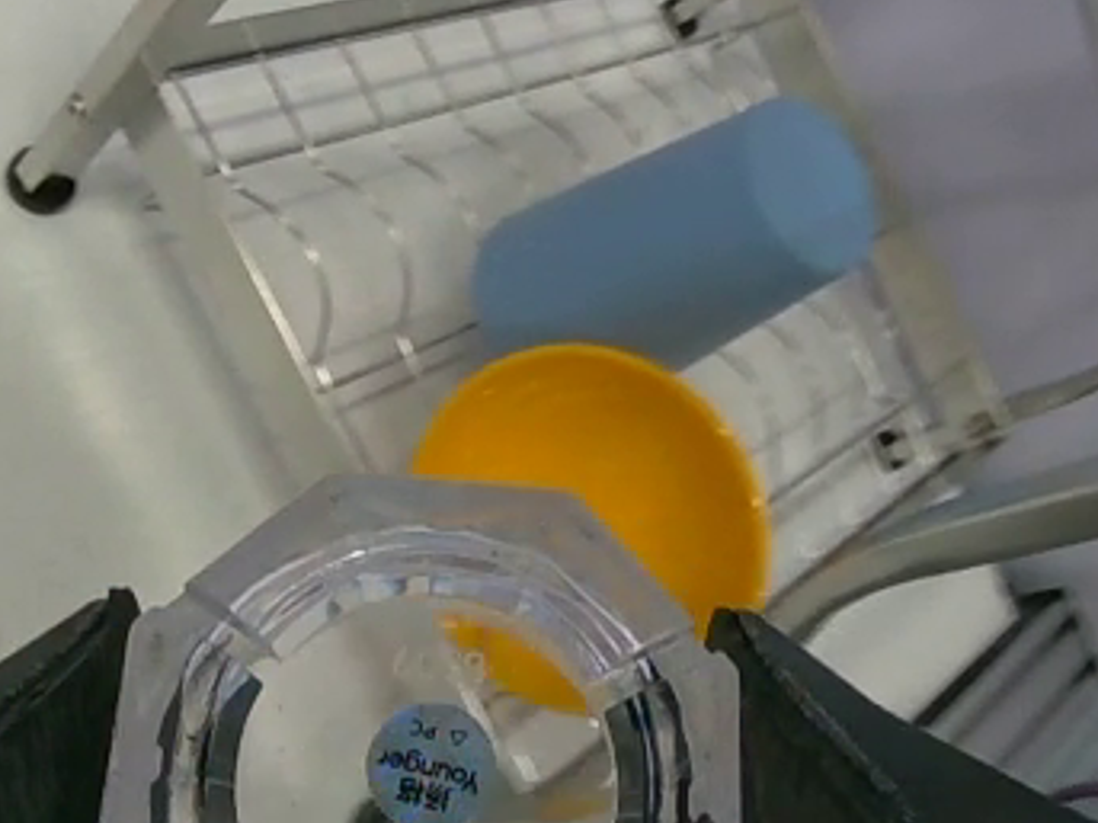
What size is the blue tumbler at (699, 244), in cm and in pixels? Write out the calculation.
Actual size ≈ 14.5 cm
Edges: (485, 341), (861, 171)
Size in the image = sqrt((861 - 485)^2 + (341 - 171)^2) = 413 px
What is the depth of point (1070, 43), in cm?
64.9
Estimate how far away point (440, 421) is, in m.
0.43
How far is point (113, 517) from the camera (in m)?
0.42
